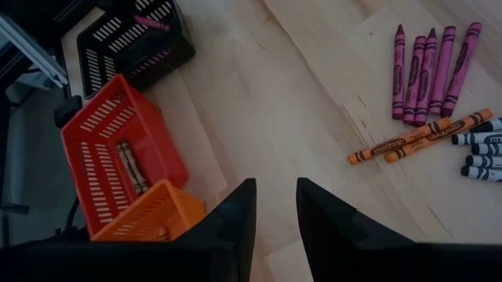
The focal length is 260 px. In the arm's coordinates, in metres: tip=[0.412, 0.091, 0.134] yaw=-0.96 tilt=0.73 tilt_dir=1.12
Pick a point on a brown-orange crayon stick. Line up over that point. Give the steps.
Brown-orange crayon stick: at (438, 125)
Where the gripper would land: (326, 199)
Error right in the image ≈ 0.094 m
Error up in the image ≈ 0.055 m
Image right, in the arm's axes = (cos(yaw), sin(yaw)) = (cos(-0.96), sin(-0.96)) = (0.574, -0.819)
Image up, in the arm's axes = (-sin(yaw), cos(yaw)) = (0.819, 0.574)
Move = error right * image right + error up * image up = 0.094 * (0.574, -0.819) + 0.055 * (0.819, 0.574) = (0.099, -0.045) m
Target = tip + move = (0.412, 0.091) + (0.099, -0.045) = (0.511, 0.046) m
Length of the move = sqrt(0.099^2 + (-0.045)^2) = 0.109 m
Already lined up (within 0.02 m)? 0.109 >= 0.02, so no
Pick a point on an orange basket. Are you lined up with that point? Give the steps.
Orange basket: at (166, 211)
Where the gripper would land: (326, 199)
Error right in the image ≈ -0.163 m
Error up in the image ≈ -0.012 m
Image right, in the arm's axes = (cos(yaw), sin(yaw)) = (cos(-0.96), sin(-0.96)) = (0.574, -0.819)
Image up, in the arm's axes = (-sin(yaw), cos(yaw)) = (0.819, 0.574)
Move = error right * image right + error up * image up = -0.163 * (0.574, -0.819) + (-0.012) * (0.819, 0.574) = (-0.103, 0.127) m
Target = tip + move = (0.412, 0.091) + (-0.103, 0.127) = (0.309, 0.218) m
Length of the move = sqrt((-0.103)^2 + 0.127^2) = 0.164 m
Lined up (within 0.02 m)? 0.164 >= 0.02, so no
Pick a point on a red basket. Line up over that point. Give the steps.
Red basket: at (119, 117)
Where the gripper would land: (326, 199)
Error right in the image ≈ -0.252 m
Error up in the image ≈ 0.108 m
Image right, in the arm's axes = (cos(yaw), sin(yaw)) = (cos(-0.96), sin(-0.96)) = (0.574, -0.819)
Image up, in the arm's axes = (-sin(yaw), cos(yaw)) = (0.819, 0.574)
Move = error right * image right + error up * image up = -0.252 * (0.574, -0.819) + 0.108 * (0.819, 0.574) = (-0.056, 0.268) m
Target = tip + move = (0.412, 0.091) + (-0.056, 0.268) = (0.356, 0.359) m
Length of the move = sqrt((-0.056)^2 + 0.268^2) = 0.274 m
Already lined up (within 0.02 m)? 0.274 >= 0.02, so no
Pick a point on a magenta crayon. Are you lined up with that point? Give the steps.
Magenta crayon: at (467, 49)
Where the gripper would land: (326, 199)
Error right in the image ≈ 0.125 m
Error up in the image ≈ 0.119 m
Image right, in the arm's axes = (cos(yaw), sin(yaw)) = (cos(-0.96), sin(-0.96)) = (0.574, -0.819)
Image up, in the arm's axes = (-sin(yaw), cos(yaw)) = (0.819, 0.574)
Move = error right * image right + error up * image up = 0.125 * (0.574, -0.819) + 0.119 * (0.819, 0.574) = (0.169, -0.034) m
Target = tip + move = (0.412, 0.091) + (0.169, -0.034) = (0.581, 0.057) m
Length of the move = sqrt(0.169^2 + (-0.034)^2) = 0.172 m
Lined up (within 0.02 m)? 0.172 >= 0.02, so no
